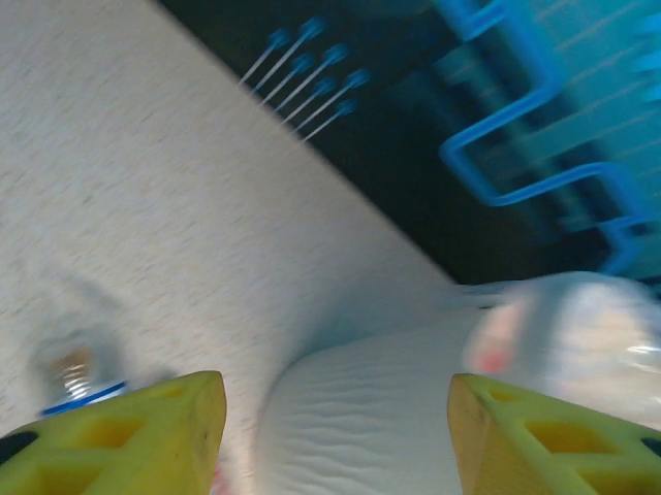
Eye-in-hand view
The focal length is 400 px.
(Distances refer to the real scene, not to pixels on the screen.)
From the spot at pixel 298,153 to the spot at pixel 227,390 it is 31.2 cm.
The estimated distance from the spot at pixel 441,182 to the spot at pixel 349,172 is 13.0 cm.
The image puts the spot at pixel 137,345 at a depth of 35.4 cm.
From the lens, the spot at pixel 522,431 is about 6.4 cm away.
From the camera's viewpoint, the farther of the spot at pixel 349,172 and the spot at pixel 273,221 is the spot at pixel 349,172.
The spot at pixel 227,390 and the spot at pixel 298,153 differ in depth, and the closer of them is the spot at pixel 227,390.
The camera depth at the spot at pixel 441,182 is 54.6 cm.
